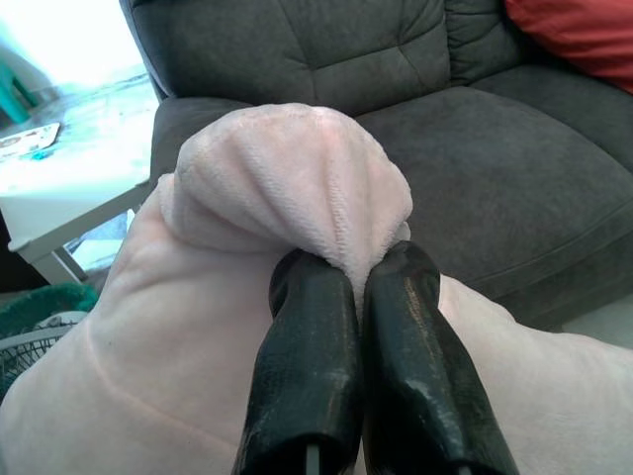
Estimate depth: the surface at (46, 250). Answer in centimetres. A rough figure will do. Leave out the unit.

93

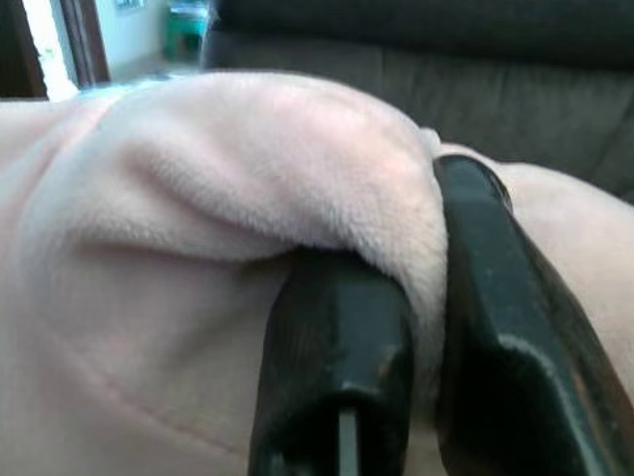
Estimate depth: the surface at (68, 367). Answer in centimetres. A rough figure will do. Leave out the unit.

8

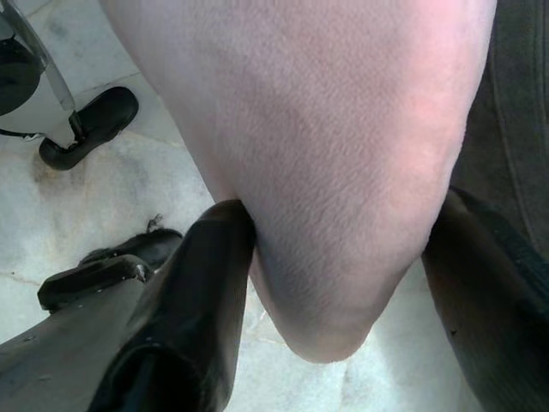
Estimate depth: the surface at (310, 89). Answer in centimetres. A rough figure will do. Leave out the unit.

6

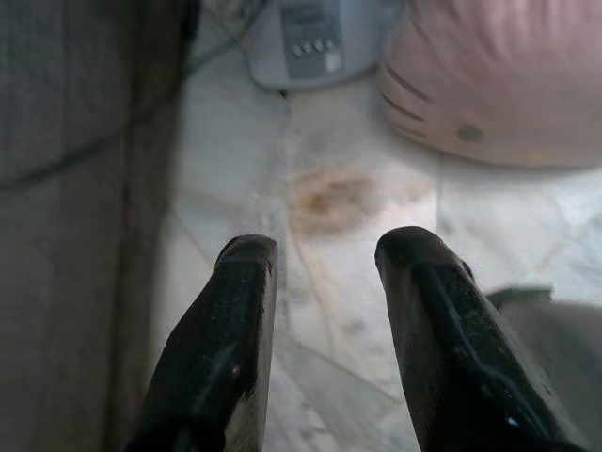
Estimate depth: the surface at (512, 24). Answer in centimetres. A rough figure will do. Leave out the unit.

37

